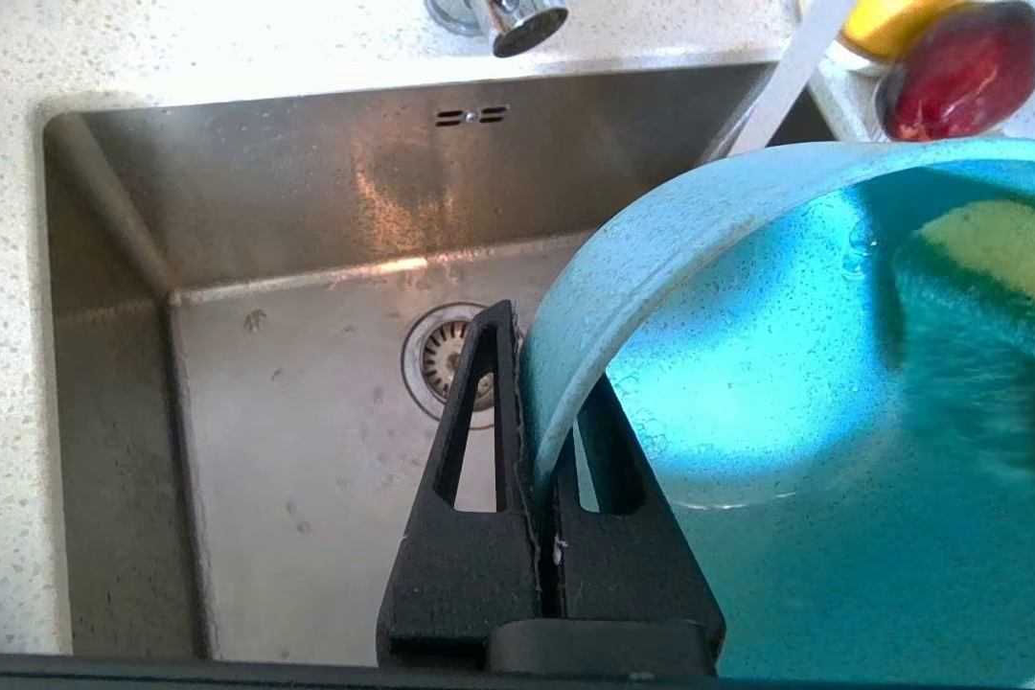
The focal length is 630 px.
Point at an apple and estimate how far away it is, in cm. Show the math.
Pixel: (962, 80)
Edges: (923, 34), (1006, 117)
Span in the image = √((1006 − 923)² + (117 − 34)²) = 117 px
Actual span ≈ 7.4 cm
Distance = focal length × actual span ÷ span in the image = 630 × 7.4 ÷ 117 = 39.8 cm
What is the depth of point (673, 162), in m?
0.53
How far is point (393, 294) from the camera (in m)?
0.55
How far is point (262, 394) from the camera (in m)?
0.50
